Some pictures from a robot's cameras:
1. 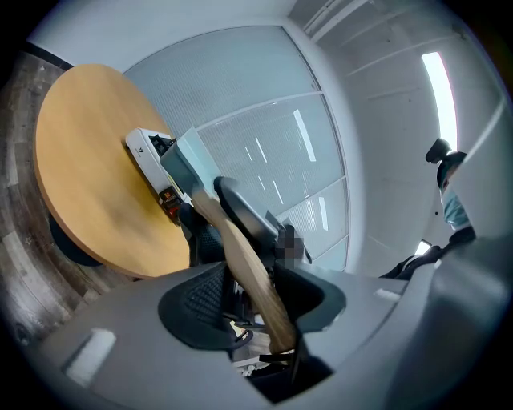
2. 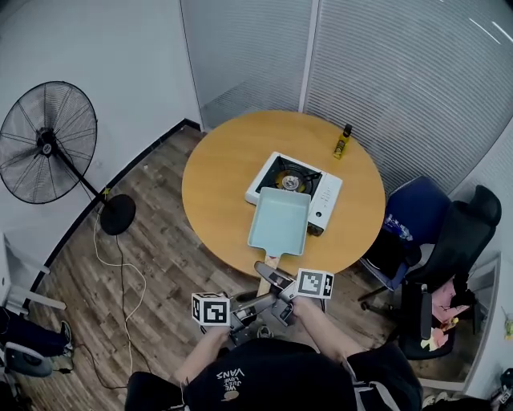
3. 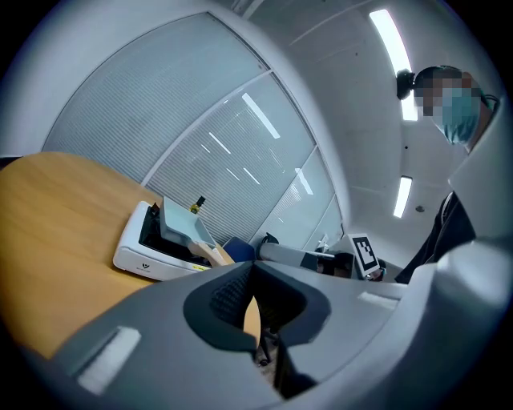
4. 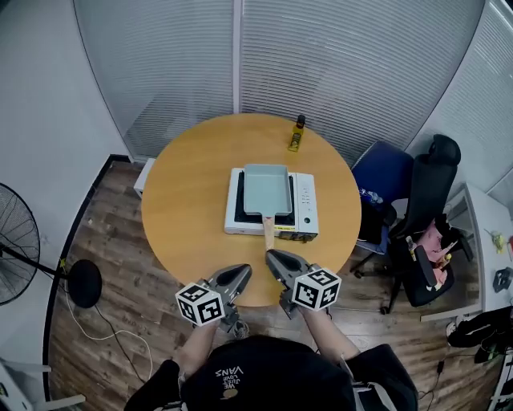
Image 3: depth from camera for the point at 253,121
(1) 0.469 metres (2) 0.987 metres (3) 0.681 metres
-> 2
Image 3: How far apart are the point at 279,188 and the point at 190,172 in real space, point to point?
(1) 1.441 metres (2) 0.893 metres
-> 2
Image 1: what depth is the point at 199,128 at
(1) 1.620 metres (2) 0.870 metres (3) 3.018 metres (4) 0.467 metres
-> 2
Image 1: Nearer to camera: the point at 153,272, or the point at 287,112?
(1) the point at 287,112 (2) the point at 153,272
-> 2
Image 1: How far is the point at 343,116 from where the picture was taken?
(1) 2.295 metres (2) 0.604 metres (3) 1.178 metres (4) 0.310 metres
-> 3
